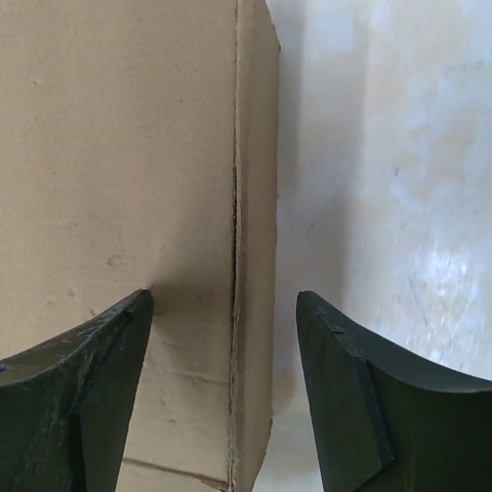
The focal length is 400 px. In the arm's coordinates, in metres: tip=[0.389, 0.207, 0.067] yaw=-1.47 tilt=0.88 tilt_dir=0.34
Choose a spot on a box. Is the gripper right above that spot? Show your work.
Box: pixel (87, 144)
Going straight down, the gripper lands at: (217, 303)
Error right in the picture ~ -0.050 m
Error up in the picture ~ 0.060 m
Picture right, in the arm's axes = (cos(yaw), sin(yaw)) = (cos(-1.47), sin(-1.47)) = (0.101, -0.995)
Picture up, in the arm's axes = (-sin(yaw), cos(yaw)) = (0.995, 0.101)
Move = error right * picture right + error up * picture up = -0.050 * (0.101, -0.995) + 0.060 * (0.995, 0.101) = (0.055, 0.056) m
New position = tip + move = (0.389, 0.207) + (0.055, 0.056) = (0.444, 0.263) m
Length of the move = sqrt(0.055**2 + 0.056**2) = 0.078 m
Lined up (within 0.02 m)? 0.078 >= 0.02, so no
